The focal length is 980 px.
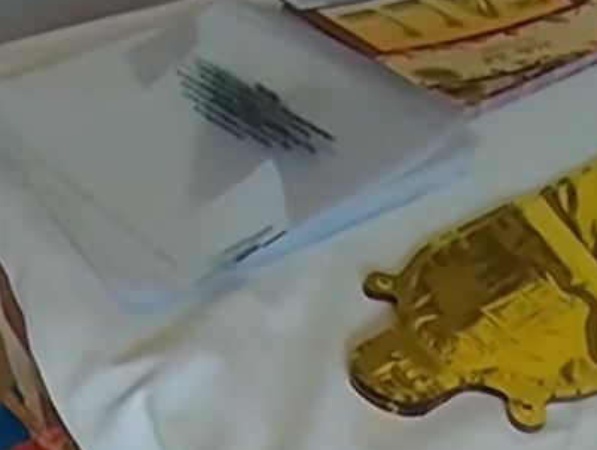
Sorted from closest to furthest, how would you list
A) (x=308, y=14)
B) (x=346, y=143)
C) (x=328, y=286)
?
(x=328, y=286) < (x=346, y=143) < (x=308, y=14)

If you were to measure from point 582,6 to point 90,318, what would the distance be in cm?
42.5

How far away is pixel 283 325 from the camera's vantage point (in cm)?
43.5

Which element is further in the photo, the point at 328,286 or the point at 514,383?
the point at 328,286

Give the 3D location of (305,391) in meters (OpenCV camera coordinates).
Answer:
(0.003, 0.068, 0.405)

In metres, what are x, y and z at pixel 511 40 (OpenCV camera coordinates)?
(0.139, -0.120, 0.634)

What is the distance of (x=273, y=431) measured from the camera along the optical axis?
0.388 meters

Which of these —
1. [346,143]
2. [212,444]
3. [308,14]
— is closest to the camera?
[212,444]

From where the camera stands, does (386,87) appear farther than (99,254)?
Yes

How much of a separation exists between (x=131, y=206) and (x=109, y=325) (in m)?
0.071

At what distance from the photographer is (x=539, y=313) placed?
0.443m

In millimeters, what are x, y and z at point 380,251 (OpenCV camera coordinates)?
(40, 13, 475)

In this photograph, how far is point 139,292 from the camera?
1.501 ft

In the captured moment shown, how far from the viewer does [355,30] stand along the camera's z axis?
63.3 cm

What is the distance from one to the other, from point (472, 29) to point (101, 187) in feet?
0.928

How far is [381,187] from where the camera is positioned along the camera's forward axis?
50.9 cm

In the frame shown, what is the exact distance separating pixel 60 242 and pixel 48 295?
3.2 cm

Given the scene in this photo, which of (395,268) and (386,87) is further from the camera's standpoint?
(386,87)

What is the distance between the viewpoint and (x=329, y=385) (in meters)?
0.408

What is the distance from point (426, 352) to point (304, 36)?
278 mm

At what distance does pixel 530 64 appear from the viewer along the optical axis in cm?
61.4

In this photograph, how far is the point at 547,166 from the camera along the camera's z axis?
1.799 ft

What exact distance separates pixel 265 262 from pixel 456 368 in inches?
4.10
